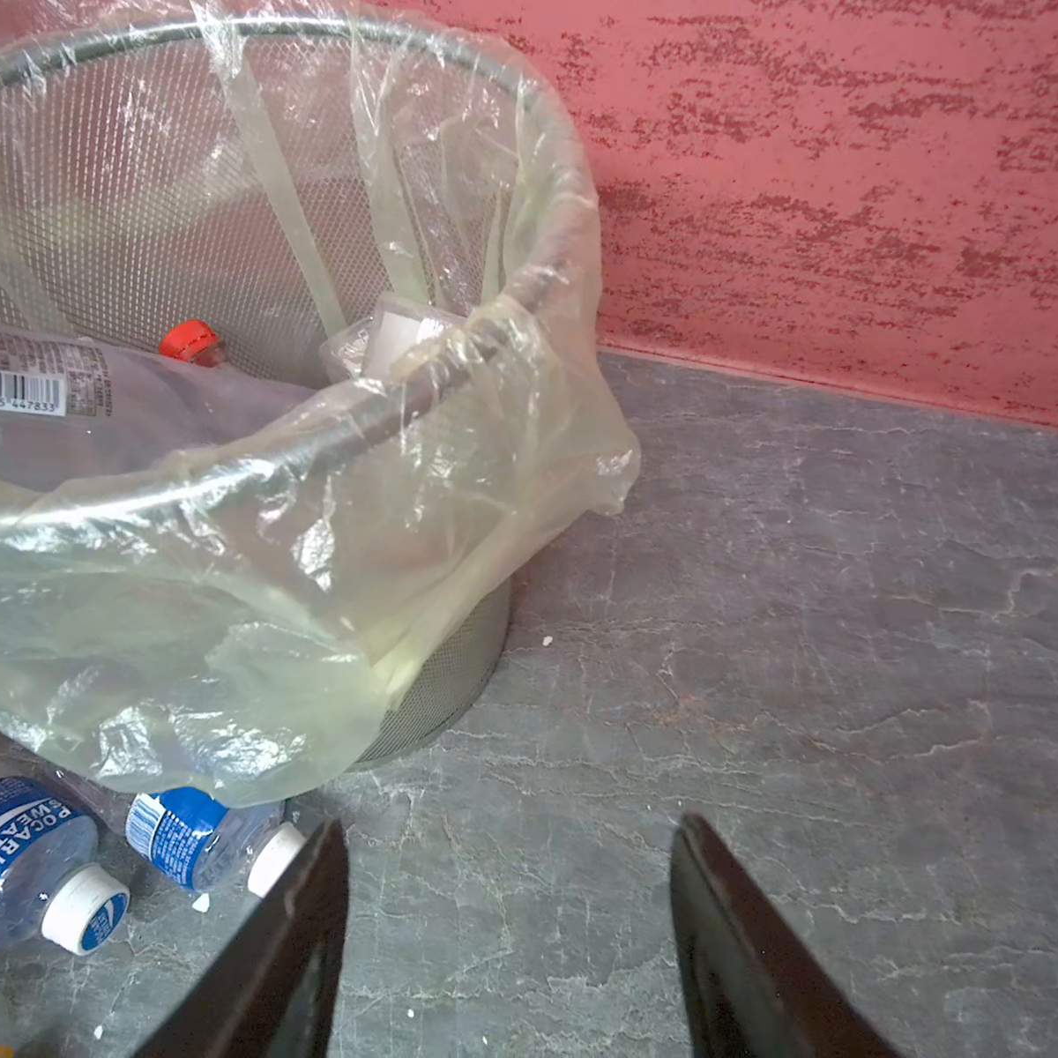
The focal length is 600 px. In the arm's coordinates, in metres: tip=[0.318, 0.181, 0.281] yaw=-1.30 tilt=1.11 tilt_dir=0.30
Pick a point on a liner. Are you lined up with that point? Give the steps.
Liner: at (214, 642)
Where the gripper would land if it went straight down: (524, 950)
Offset right in the picture ≈ -0.071 m
Offset up in the picture ≈ 0.049 m
Picture right, in the arm's axes = (cos(yaw), sin(yaw)) = (cos(-1.30), sin(-1.30)) = (0.267, -0.964)
Picture up, in the arm's axes = (-sin(yaw), cos(yaw)) = (0.964, 0.267)
Move = offset right * picture right + offset up * picture up = -0.071 * (0.267, -0.964) + 0.049 * (0.964, 0.267) = (0.028, 0.082) m
New position = tip + move = (0.318, 0.181) + (0.028, 0.082) = (0.346, 0.263) m
Distance to move = sqrt(0.028^2 + 0.082^2) = 0.087 m
Lined up (within 0.02 m)? 0.087 >= 0.02, so no
